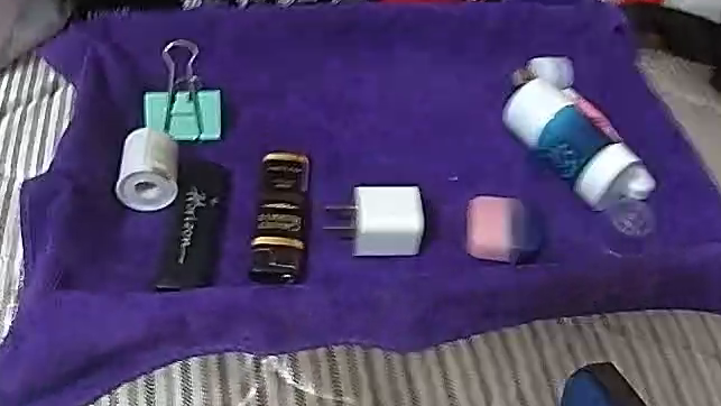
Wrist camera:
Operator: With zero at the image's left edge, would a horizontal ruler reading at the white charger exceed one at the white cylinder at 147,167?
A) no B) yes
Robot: B
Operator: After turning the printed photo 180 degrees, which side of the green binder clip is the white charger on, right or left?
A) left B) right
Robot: A
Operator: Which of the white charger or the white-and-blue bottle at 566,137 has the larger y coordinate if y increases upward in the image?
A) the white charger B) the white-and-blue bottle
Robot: B
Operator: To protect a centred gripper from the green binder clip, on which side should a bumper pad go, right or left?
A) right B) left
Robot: B
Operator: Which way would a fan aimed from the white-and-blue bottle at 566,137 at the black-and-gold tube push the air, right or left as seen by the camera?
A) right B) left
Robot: B
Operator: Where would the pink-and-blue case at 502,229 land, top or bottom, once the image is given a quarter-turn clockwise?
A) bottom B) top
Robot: A
